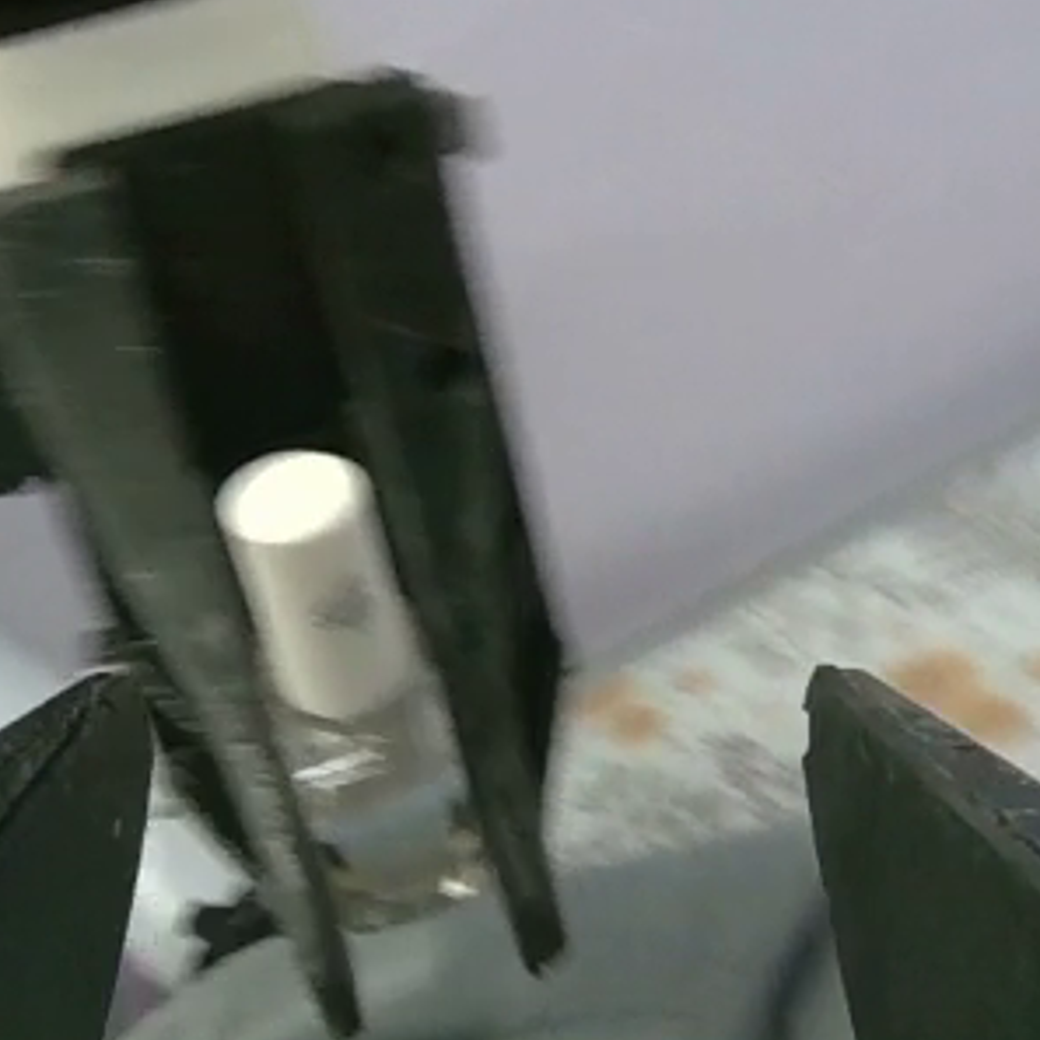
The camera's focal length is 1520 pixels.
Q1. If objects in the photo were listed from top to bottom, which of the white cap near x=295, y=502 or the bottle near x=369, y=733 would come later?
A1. The bottle.

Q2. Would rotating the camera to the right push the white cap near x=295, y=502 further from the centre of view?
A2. Yes.

